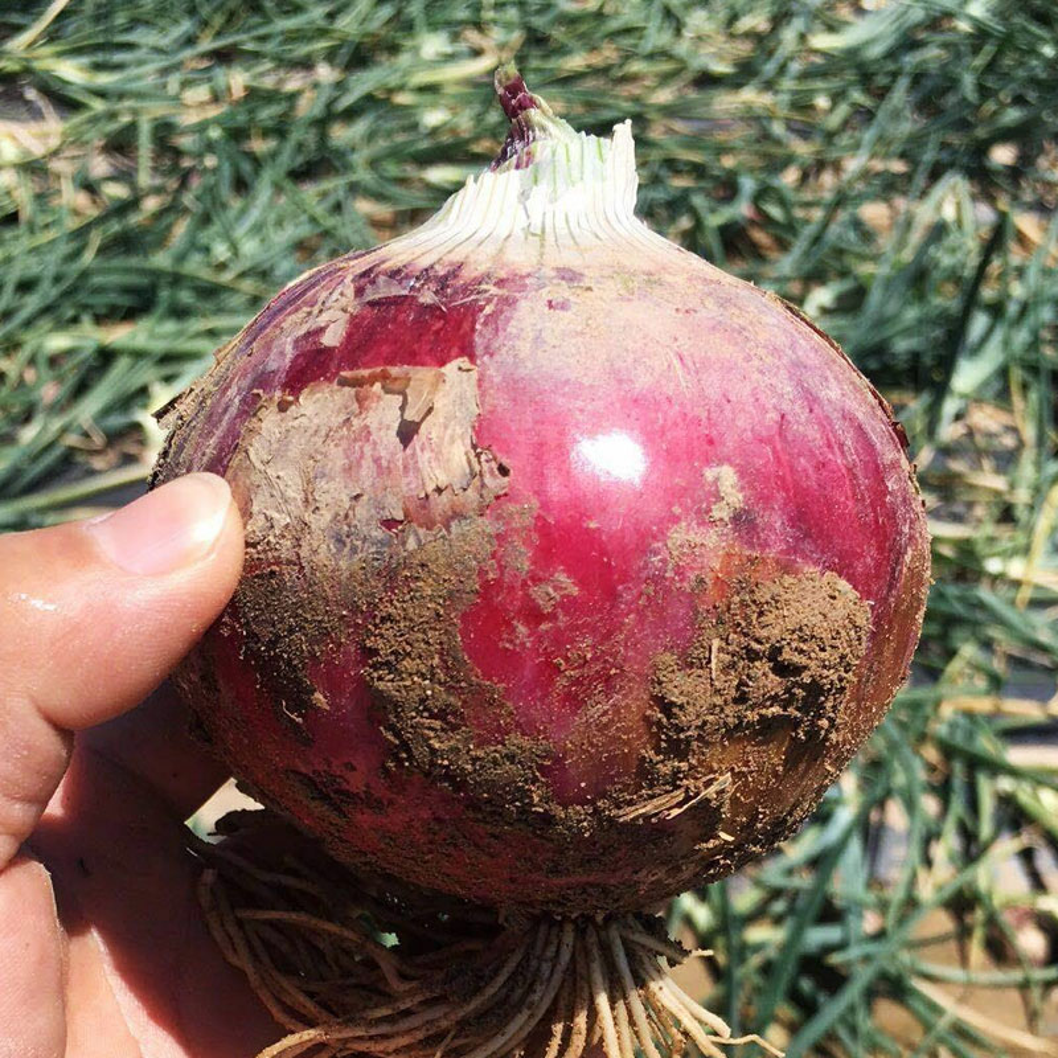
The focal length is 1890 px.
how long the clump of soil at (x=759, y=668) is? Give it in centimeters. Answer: 3.0
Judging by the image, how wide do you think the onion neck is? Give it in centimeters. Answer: 2.5
